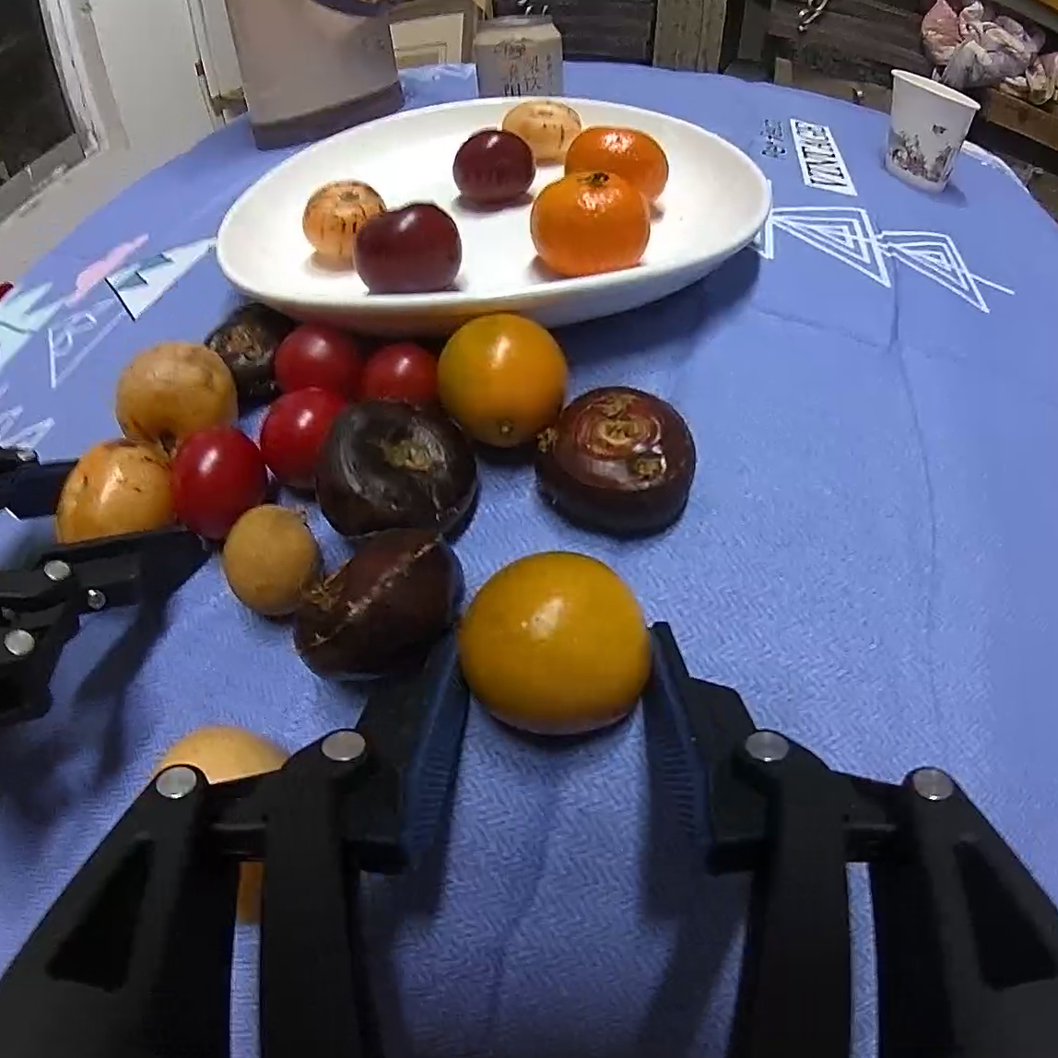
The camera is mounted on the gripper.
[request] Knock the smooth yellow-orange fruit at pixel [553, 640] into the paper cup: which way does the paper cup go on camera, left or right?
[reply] right
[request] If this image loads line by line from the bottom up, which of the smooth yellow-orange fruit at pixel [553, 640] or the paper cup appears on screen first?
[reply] the smooth yellow-orange fruit
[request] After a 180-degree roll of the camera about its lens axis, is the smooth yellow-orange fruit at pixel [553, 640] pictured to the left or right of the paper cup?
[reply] right
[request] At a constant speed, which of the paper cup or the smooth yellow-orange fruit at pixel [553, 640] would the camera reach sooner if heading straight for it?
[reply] the smooth yellow-orange fruit
